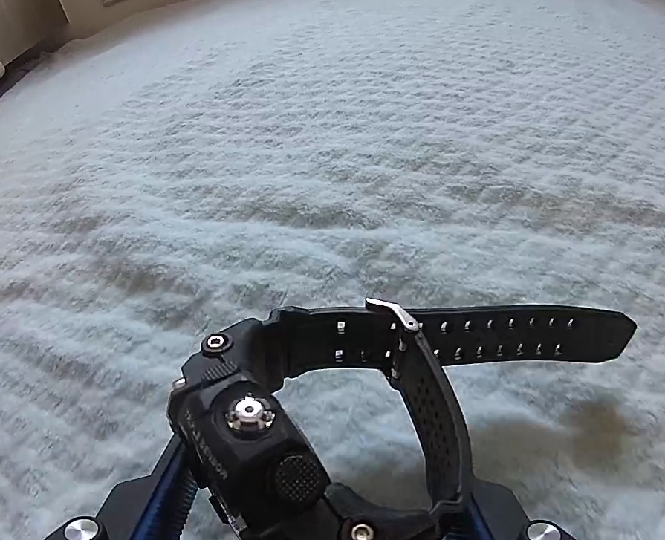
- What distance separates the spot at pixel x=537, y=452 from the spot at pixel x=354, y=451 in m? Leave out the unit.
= 0.058
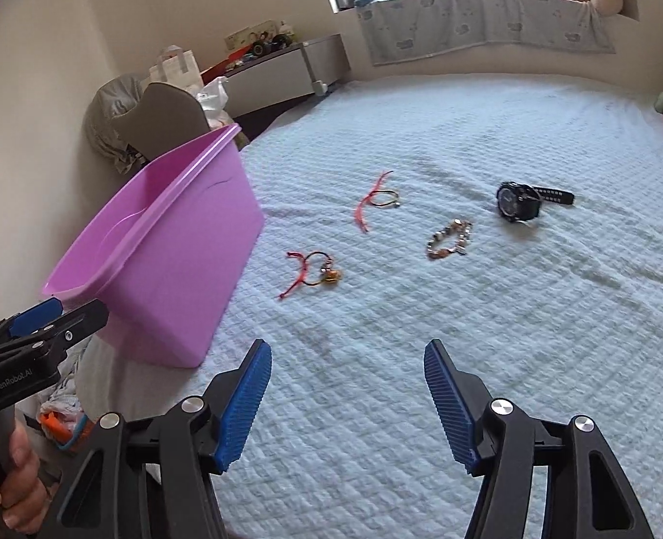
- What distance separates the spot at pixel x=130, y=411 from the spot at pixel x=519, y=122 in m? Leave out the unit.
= 0.957
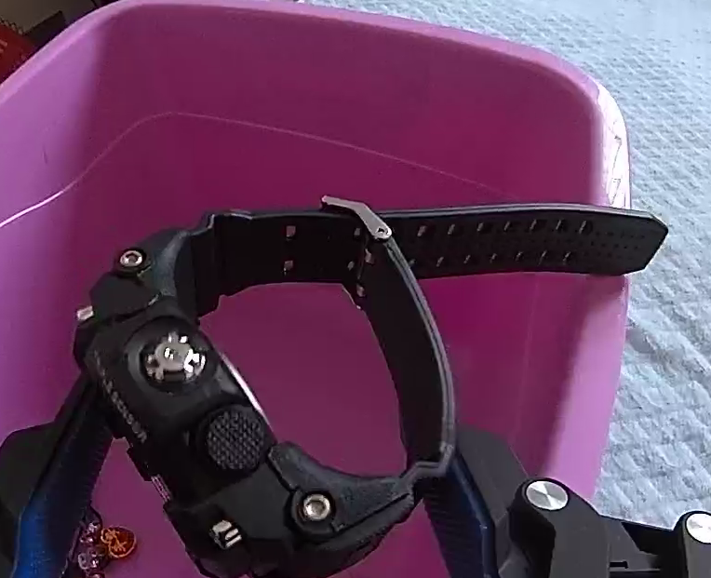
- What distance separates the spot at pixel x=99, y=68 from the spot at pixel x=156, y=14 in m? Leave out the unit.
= 0.040
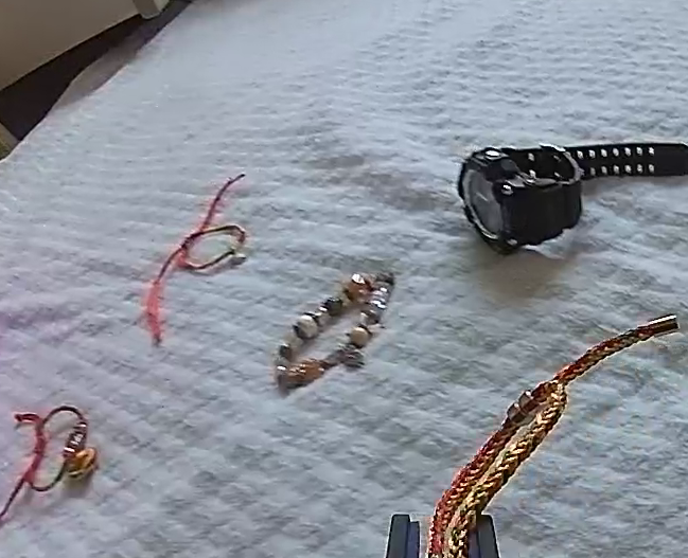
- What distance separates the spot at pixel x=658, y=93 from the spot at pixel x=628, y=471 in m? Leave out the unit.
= 0.301
